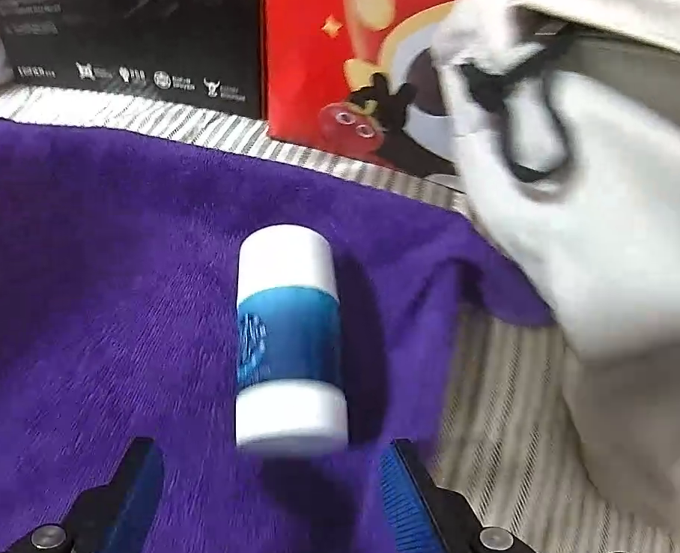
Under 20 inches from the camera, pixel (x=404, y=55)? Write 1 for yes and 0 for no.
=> 1
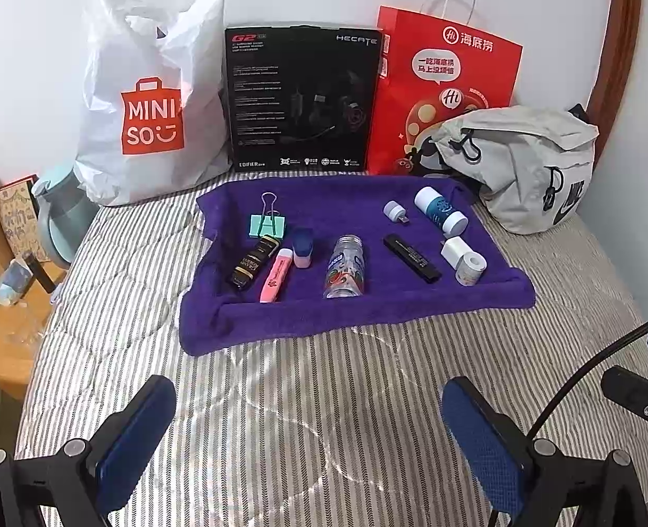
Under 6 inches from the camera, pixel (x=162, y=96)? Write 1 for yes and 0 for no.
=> 0
